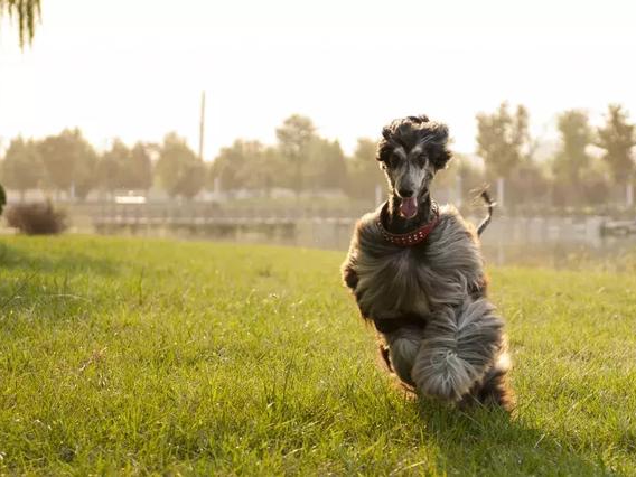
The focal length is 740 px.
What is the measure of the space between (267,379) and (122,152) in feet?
250

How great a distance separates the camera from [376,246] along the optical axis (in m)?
3.74

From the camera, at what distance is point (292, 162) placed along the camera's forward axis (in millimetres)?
76763

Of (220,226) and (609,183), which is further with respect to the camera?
(609,183)

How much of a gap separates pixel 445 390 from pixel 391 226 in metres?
0.87

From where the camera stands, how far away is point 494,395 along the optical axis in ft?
12.8

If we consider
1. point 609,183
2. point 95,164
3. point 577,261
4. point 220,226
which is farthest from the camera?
point 95,164

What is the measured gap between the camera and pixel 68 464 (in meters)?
3.06

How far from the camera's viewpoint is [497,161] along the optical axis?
67.4m

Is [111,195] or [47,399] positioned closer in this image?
[47,399]

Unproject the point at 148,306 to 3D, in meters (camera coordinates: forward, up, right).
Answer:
(7.01, -0.65, -1.62)

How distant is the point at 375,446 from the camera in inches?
128

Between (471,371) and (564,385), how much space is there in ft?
4.63

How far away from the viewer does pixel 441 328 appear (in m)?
3.53

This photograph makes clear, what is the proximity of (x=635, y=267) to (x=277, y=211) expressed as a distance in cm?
3864

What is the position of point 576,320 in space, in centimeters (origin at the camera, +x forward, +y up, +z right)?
(763, -86, 268)

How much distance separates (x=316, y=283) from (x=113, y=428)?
24.0 feet

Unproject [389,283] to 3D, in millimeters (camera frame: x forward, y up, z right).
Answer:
(3651, -225, 353)

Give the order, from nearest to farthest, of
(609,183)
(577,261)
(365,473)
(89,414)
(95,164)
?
(365,473) < (89,414) < (577,261) < (609,183) < (95,164)

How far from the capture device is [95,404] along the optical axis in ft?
12.1

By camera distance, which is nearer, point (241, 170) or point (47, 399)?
point (47, 399)

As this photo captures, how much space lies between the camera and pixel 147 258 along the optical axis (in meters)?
14.2

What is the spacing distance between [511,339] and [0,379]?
4182 mm
